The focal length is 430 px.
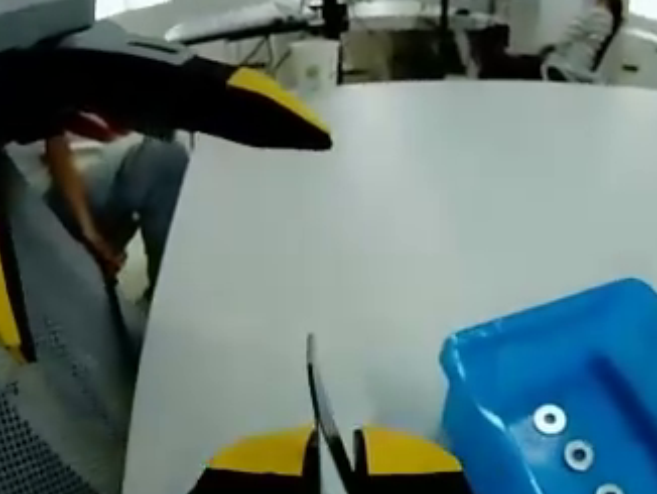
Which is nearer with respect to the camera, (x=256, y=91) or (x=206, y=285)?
(x=256, y=91)

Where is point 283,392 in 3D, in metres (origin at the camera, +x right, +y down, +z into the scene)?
(-0.023, 0.073, 0.203)

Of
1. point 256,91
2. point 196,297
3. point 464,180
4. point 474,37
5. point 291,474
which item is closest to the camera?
point 291,474

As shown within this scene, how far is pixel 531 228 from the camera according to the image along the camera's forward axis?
308mm

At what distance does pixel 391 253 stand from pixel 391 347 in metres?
0.09

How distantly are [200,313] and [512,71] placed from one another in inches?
88.64

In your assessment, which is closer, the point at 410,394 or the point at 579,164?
the point at 410,394

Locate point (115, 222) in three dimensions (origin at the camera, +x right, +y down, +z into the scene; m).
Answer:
(-0.498, -0.051, 0.909)

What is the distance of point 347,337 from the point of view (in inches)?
9.17

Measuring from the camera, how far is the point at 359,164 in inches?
16.15

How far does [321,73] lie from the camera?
0.57 meters

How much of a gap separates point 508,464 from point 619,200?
32.9 centimetres

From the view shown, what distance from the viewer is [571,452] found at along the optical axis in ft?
0.51

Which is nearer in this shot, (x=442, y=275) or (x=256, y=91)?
(x=256, y=91)

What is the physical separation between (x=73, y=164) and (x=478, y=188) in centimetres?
90.1

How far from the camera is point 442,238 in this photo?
30.3 centimetres

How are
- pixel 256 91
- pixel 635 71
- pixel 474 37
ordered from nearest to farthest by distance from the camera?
pixel 256 91
pixel 474 37
pixel 635 71

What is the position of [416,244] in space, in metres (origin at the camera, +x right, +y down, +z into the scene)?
(0.062, -0.001, 0.299)

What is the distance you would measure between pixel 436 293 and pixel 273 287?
0.337ft

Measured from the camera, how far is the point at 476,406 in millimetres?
137

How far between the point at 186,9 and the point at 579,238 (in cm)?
439.0

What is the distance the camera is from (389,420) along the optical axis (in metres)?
0.19

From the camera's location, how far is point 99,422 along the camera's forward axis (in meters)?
0.18
